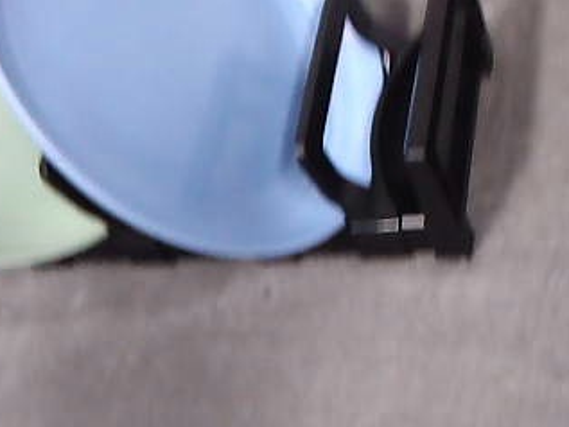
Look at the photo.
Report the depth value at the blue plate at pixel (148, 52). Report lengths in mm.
352 millimeters
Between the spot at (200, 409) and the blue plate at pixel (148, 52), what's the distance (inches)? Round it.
6 inches
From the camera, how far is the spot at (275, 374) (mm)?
356 millimeters
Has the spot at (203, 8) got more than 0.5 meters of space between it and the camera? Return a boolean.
false
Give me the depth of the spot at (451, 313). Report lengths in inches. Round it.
13 inches
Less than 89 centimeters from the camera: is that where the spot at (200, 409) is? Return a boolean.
true
